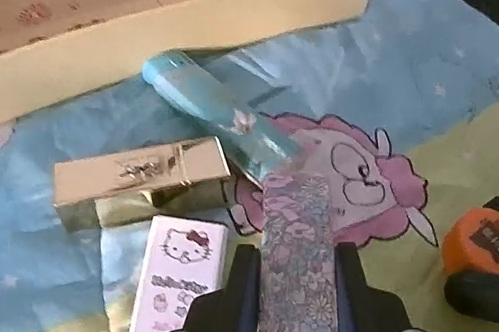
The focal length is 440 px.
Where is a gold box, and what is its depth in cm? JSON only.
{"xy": [142, 181], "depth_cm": 13.7}
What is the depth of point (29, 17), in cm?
20.4
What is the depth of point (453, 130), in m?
0.204
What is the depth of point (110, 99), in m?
0.176
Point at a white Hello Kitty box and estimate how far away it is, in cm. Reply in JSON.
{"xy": [178, 288], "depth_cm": 12.0}
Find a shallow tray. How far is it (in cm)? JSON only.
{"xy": [103, 66], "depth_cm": 17.4}
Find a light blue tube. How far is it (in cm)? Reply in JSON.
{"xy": [221, 116], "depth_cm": 16.9}
